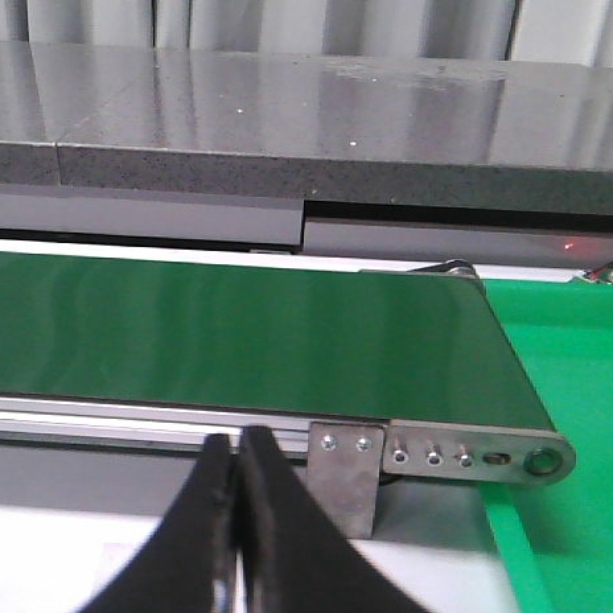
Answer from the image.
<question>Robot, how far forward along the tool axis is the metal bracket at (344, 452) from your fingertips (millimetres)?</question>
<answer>About 150 millimetres along the axis.</answer>
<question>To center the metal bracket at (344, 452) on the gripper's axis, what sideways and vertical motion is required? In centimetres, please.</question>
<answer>Aligning the claw with the metal bracket at (344, 452) in the tool frame takes 4.8 centimetres to the right and 9.4 centimetres down.</answer>
